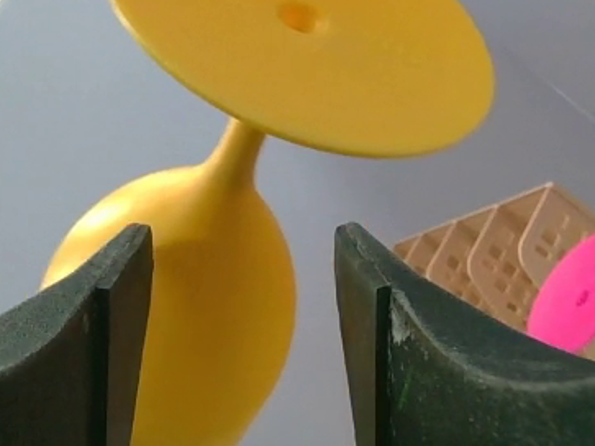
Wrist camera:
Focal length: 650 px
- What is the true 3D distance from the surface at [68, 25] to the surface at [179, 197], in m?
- Around 0.775 meters, point to point.
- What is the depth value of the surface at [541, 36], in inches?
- Somewhere near 35.7 inches.
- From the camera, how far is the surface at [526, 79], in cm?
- It's roughly 97.6 centimeters from the lens.
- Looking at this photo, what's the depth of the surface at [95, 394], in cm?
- That's 9.4 centimeters.
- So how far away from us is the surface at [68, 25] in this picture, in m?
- The surface at [68, 25] sits about 0.828 meters away.
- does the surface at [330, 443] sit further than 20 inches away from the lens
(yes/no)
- yes
